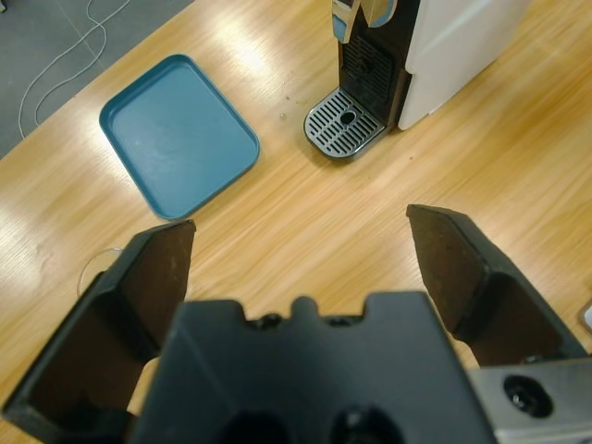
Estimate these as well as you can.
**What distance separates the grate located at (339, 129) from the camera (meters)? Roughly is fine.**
0.33

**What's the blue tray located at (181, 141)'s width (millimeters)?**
172

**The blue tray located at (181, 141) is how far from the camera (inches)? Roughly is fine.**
15

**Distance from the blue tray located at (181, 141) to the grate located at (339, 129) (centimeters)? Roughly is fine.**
23

